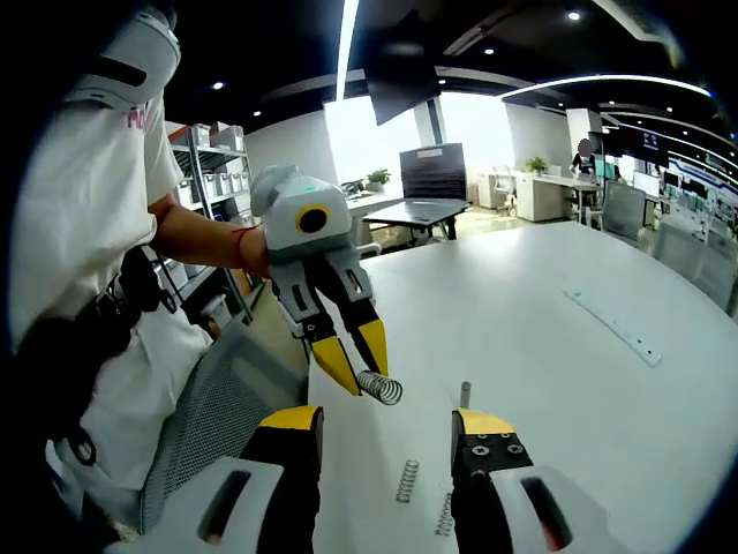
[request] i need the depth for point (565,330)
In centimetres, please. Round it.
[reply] From the lens, point (565,330) is about 35 cm away.
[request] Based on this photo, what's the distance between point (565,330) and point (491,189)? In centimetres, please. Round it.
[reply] From point (565,330) to point (491,189) it is 422 cm.
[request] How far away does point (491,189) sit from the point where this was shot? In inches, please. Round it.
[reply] The z-distance from the camera to point (491,189) is 147 in.
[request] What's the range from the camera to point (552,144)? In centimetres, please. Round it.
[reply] The distance between the lens and point (552,144) is 360 cm.
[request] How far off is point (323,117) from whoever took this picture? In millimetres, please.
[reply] In camera coordinates, point (323,117) has a depth of 3165 mm.
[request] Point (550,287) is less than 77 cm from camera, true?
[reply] yes
